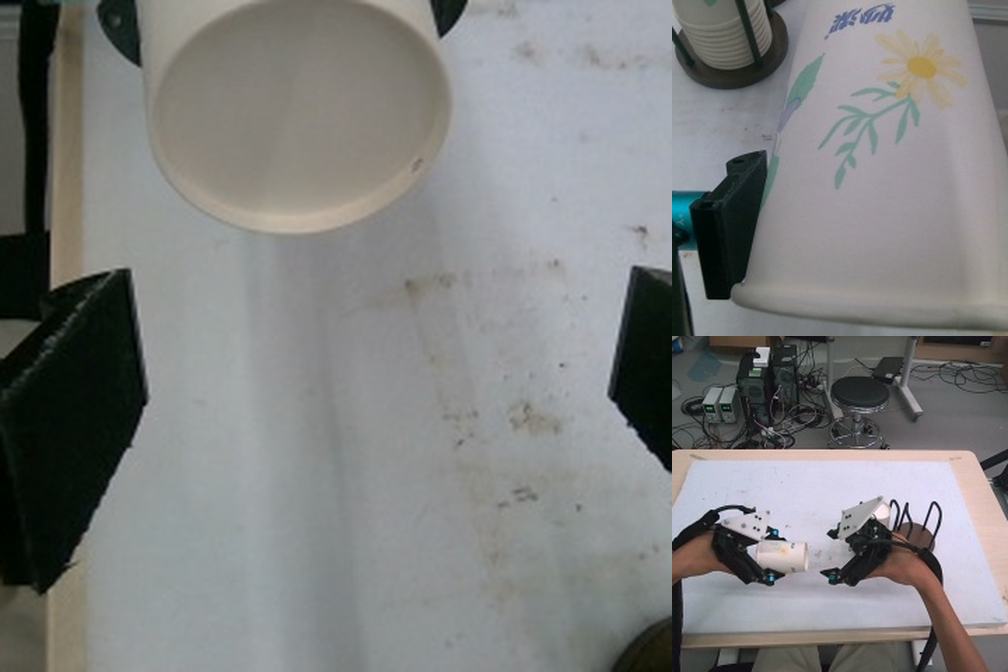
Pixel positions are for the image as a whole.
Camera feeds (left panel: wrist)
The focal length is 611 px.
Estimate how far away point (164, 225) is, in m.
0.277
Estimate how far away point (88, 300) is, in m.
0.086
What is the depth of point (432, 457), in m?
0.236
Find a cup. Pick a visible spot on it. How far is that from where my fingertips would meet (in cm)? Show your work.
Where the fingertips would meet: at (377, 371), depth ~ 11.2 cm
Cup: at (295, 99), depth ~ 10.3 cm
Ahead = object depth - fingertip depth = 10.3 - 11.2 = -0.9 cm
Right of the fingertips ~ -1.5 cm
Down from the fingertips ~ -4.7 cm
Distance = sqrt(ahead**2 + right**2 + down**2) = sqrt((-0.9)**2 + (-1.5)**2 + (-4.7)**2) = 5.0 cm
